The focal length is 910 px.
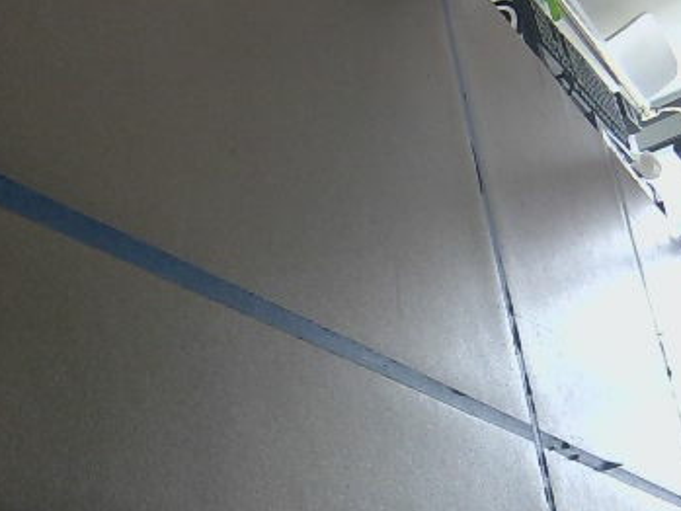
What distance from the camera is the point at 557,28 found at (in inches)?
59.27

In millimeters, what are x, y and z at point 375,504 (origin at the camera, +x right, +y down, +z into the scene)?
(14, 96, 346)

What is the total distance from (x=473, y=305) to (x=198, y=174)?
9.05 inches

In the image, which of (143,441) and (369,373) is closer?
(143,441)

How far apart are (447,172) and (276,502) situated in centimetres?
30.1

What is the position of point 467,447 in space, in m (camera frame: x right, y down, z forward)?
(0.061, 0.092, 0.438)

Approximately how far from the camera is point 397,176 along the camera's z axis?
48.1 centimetres

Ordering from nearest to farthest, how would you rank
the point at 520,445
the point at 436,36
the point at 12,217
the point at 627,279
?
the point at 12,217 → the point at 520,445 → the point at 436,36 → the point at 627,279

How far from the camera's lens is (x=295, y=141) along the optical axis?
39.7cm

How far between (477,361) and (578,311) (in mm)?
228

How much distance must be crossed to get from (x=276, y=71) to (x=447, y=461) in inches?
7.49

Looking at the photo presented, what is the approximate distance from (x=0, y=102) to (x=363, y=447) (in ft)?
0.616

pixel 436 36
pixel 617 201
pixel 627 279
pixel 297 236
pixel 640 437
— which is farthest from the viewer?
pixel 617 201

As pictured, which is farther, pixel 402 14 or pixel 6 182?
pixel 402 14

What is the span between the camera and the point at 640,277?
36.27 inches

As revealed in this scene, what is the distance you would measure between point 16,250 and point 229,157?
12.4 cm

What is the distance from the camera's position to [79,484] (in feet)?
0.731

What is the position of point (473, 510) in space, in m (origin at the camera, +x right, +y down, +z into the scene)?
(0.061, 0.117, 0.418)

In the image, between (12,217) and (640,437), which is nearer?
(12,217)

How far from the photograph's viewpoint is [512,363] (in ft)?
1.742

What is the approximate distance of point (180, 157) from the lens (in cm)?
31.8

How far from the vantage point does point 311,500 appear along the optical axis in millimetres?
310

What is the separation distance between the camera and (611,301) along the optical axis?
787 mm
